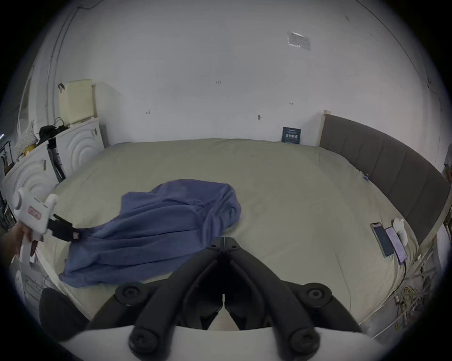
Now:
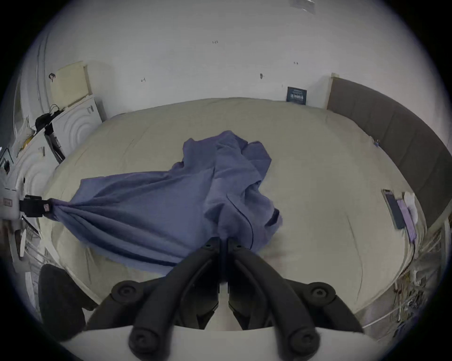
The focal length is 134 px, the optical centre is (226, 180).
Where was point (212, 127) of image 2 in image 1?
[216, 175]
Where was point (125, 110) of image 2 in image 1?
[127, 139]
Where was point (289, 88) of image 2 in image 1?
[284, 128]
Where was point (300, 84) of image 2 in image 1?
[294, 123]
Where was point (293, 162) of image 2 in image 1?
[289, 211]
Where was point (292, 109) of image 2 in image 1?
[287, 151]
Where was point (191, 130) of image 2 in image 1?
[197, 176]
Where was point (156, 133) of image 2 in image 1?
[161, 175]
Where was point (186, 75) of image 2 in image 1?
[189, 112]
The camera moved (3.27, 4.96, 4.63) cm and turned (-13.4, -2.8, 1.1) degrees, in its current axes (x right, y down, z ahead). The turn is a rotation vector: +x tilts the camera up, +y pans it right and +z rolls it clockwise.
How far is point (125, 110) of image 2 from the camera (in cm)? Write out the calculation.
In image 1: (127, 139)
Lens distortion: too large to triangulate
Depth by eye: about 96.2 cm
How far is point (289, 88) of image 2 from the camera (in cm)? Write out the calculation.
In image 1: (284, 128)
Lens distortion: too large to triangulate
Depth by eye: about 81.4 cm
